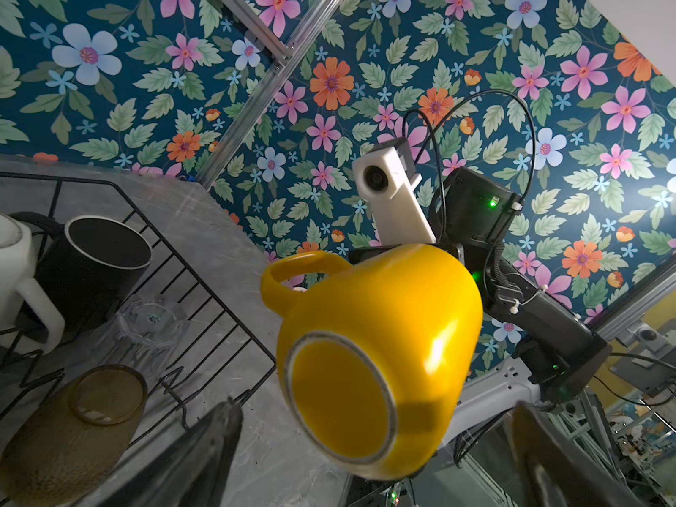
Along the approach axis only, how far from the fingertips to the black mug @ 96,268? No need to be exact. Say it as you would aloud. nineteen centimetres
How far must the arm move sideways so the gripper is aligned with the black mug @ 96,268? No need to be exact. Say it as you would aloud. twenty-eight centimetres to the left
Tell me the distance from the viewpoint to the yellow mug @ 373,352. No need to be exact. Say it as you would aloud. ten centimetres
